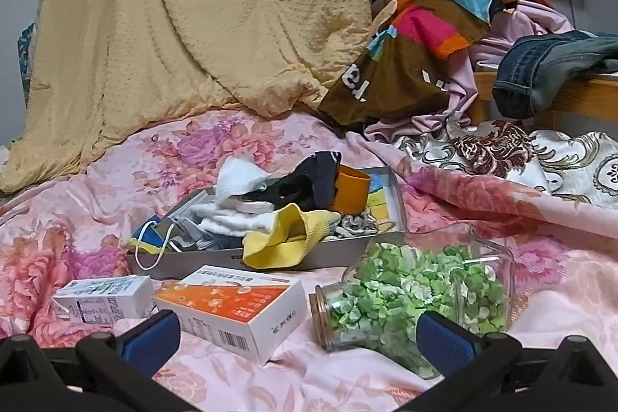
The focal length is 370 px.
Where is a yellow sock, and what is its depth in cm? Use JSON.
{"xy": [284, 239], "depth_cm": 39.4}
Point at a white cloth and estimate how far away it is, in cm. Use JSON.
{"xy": [239, 177], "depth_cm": 44.2}
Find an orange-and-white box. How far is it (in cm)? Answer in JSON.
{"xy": [239, 309], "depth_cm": 29.1}
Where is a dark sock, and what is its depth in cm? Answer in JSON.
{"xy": [299, 185], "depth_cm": 42.3}
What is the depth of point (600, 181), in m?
0.305
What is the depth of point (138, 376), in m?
0.069
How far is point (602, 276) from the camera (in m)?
0.227
